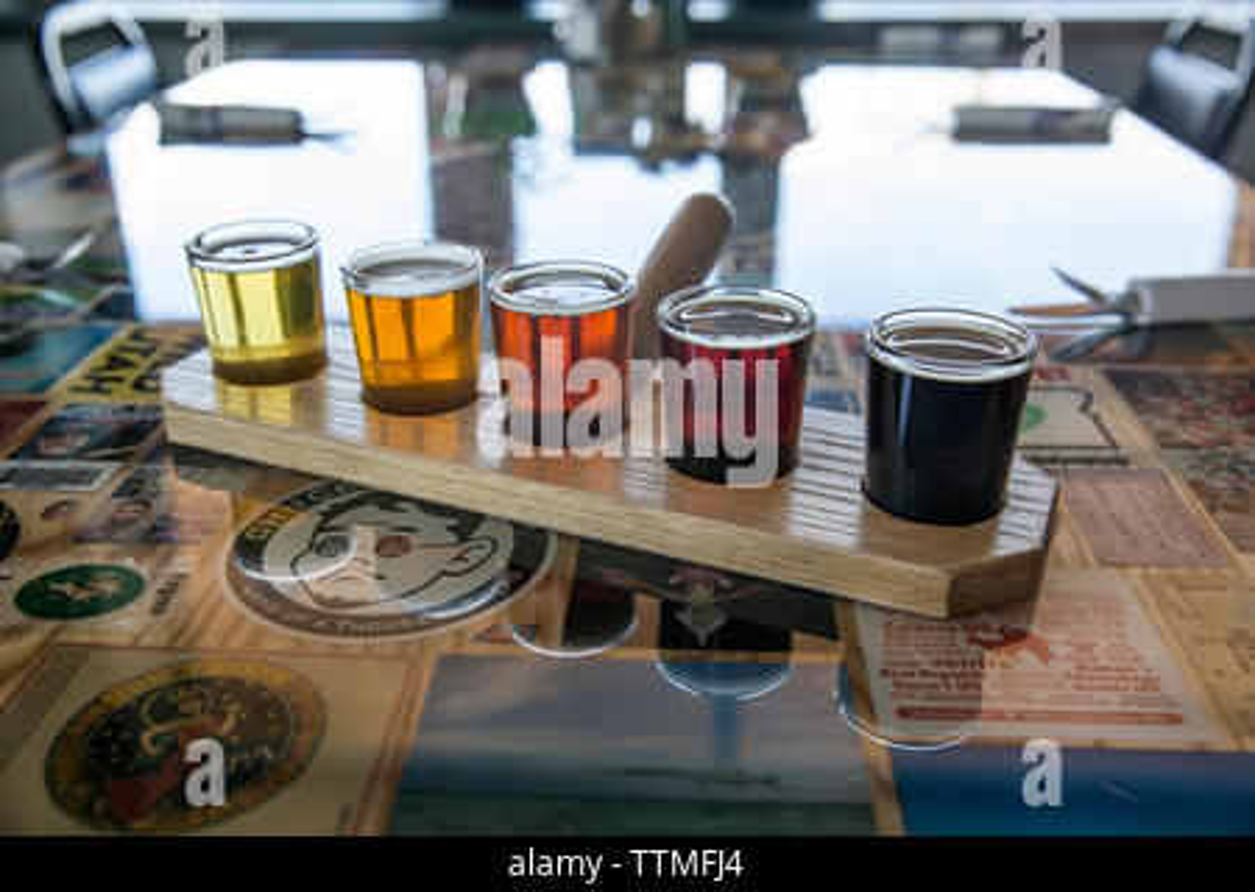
Q: the depth at the beer tasting glass at [944, 411]? Measure in inches. Roughly is fine.
A: about 24 inches
Q: the depth at the beer label at [1030, 670]? Measure in inches. Roughly is fine.
A: about 24 inches
Q: the depth at the circular beer label logo at [377, 564]? Measure in inches. Roughly is fine.
A: about 26 inches
Q: the depth at the beer flight paddle? Measure in inches. Roughly is fine.
A: about 27 inches
Q: How far are the circular beer label logo at [377, 564] and the beer tasting glass at [944, 411] from each other? Measure in inches. Roughly is fine.
A: about 9 inches
Q: Between the beer tasting glass at [944, 411] and the beer label at [1030, 670], which object is physically bigger?
A: the beer label
Q: Any idea how wide the beer tasting glass at [944, 411] is? Measure in inches. Roughly is fine.
A: about 2 inches
